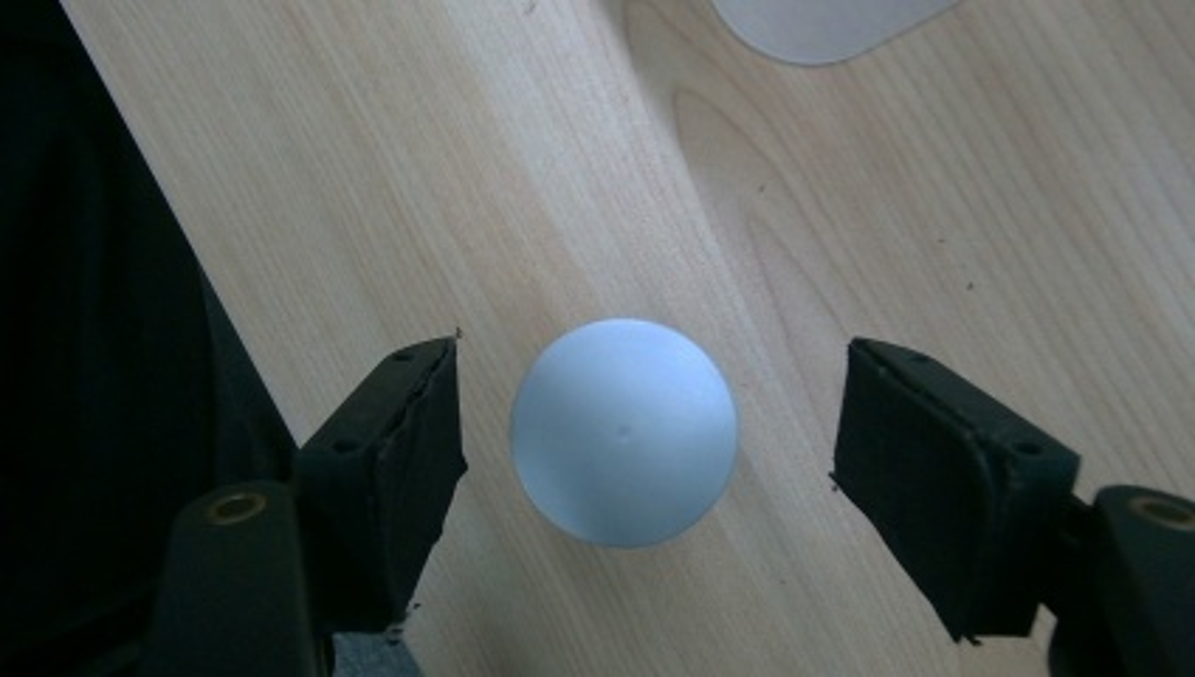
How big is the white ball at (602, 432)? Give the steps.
Real span: about 3.9 cm
Endpoints: (511, 432), (737, 432)
Apparent span = 737 - 511 = 226 px
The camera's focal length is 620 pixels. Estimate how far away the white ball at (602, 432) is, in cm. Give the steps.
Distance from the camera = focal length * real span / apparent span = 620 * 3.9 / 226 = 10.7 cm
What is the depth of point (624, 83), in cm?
16.3
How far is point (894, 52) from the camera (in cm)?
16.4
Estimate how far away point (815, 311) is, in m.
0.161
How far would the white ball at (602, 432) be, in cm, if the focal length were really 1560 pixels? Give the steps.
Distance from the camera = focal length * real span / apparent span = 1560 * 3.9 / 226 = 26.9 cm
